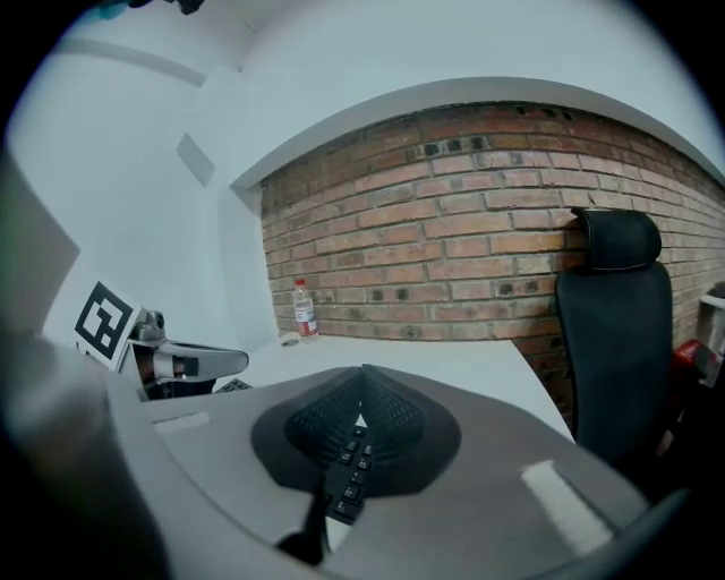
Camera-to-pixel (356,198) range? Use meters. Digits only.
=> 0.508
Is pixel (356,375) nearer than 0.07 m to the camera or not?
=> No
Which of pixel (450,360) and pixel (378,229) is at the front, depth-wise?
=> pixel (450,360)
